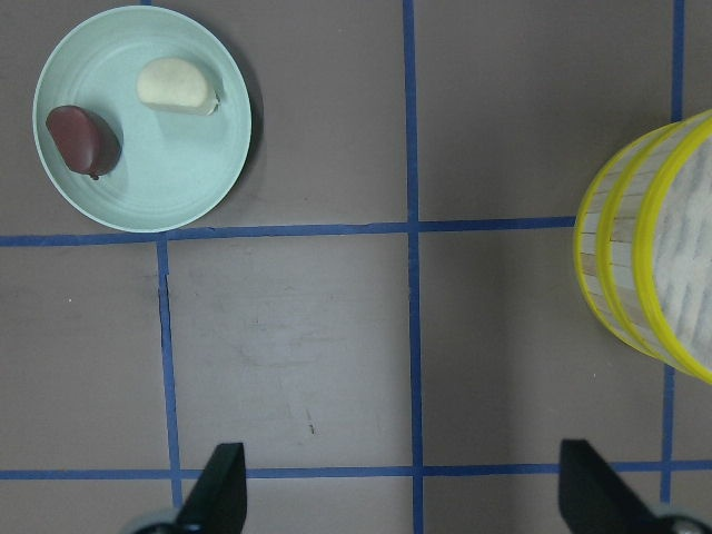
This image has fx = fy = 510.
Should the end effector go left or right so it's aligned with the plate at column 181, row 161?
Left
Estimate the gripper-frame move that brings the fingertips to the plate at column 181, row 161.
Left 7.1 inches / up 4.8 inches / forward 13.3 inches
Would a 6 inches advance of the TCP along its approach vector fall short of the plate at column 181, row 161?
Yes
